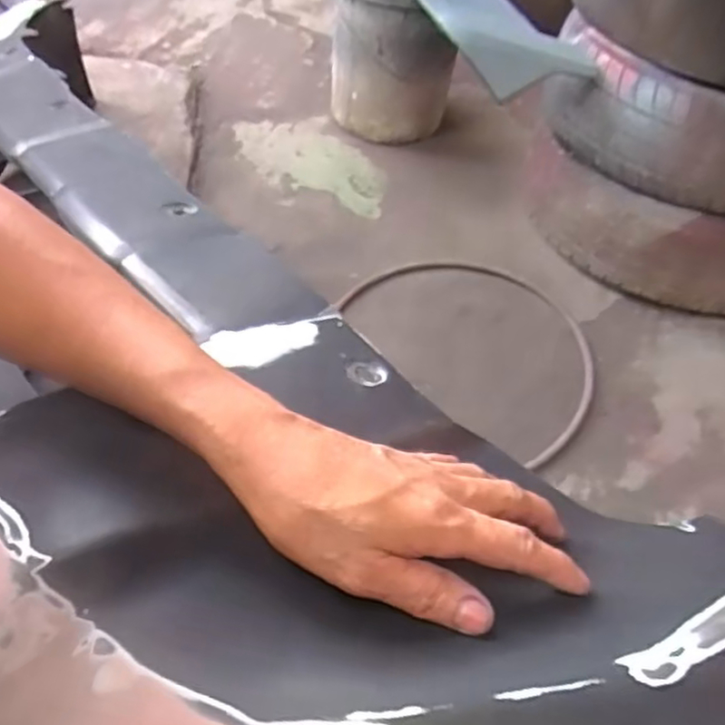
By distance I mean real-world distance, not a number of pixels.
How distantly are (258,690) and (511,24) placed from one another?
101.7cm

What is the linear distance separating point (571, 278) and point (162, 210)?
88.4cm

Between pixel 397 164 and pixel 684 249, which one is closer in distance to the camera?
pixel 684 249

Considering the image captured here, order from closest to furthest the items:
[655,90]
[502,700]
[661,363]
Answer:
[502,700] < [655,90] < [661,363]

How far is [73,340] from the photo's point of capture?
0.312 metres

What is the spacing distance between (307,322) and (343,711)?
0.260 metres

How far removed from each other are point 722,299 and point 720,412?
196 millimetres

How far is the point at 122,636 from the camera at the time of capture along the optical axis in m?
0.286

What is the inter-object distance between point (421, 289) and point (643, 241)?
0.375 metres

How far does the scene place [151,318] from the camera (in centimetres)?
32.5

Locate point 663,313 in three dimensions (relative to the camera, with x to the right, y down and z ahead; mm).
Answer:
(524, -88, 1193)

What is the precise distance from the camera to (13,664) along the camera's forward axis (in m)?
0.282

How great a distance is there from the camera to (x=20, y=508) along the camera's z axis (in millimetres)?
302

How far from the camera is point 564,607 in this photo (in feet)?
1.069

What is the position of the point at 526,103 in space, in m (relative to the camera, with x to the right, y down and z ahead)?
(0.362, -0.581, 1.489)

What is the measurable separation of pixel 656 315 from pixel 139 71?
1.218 metres

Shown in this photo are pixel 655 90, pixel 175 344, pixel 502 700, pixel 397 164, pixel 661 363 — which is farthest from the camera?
pixel 397 164

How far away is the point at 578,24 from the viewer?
111.8cm

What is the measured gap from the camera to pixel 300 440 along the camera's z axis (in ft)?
1.023

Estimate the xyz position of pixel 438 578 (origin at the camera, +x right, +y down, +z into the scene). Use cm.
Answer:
(3.4, 9.8, 30.6)

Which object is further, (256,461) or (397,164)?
(397,164)

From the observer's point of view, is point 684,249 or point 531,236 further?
point 531,236

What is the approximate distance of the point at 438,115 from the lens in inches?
54.37
